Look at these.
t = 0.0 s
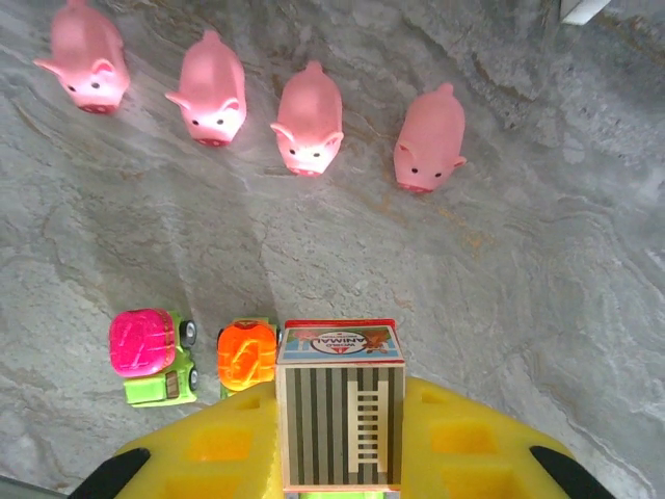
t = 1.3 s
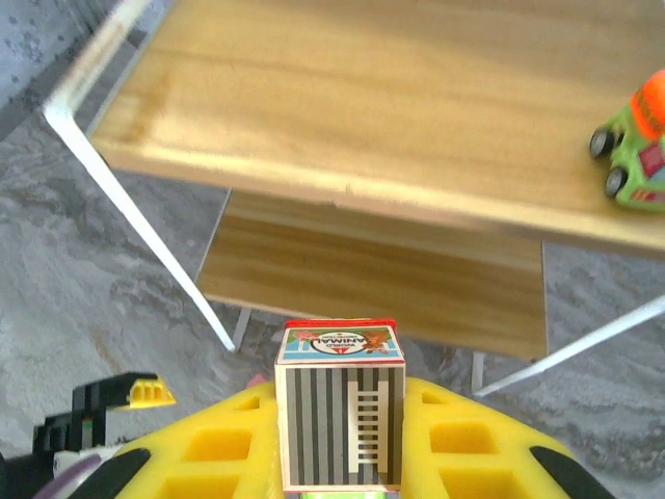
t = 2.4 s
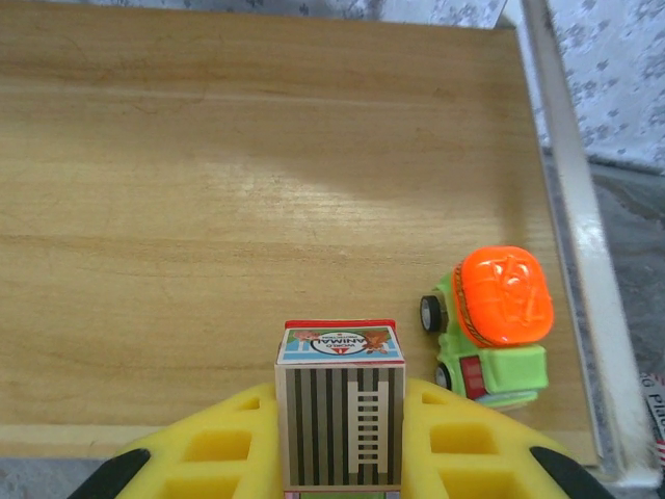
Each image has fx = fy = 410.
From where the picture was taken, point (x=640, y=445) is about 113mm away.
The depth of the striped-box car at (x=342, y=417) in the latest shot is 79mm.
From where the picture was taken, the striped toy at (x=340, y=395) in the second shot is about 77mm away.
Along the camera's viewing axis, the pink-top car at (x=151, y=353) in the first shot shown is 176mm out.
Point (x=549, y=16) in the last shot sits 176mm from the camera.
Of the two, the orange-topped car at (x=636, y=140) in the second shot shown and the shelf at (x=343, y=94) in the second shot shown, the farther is the shelf.
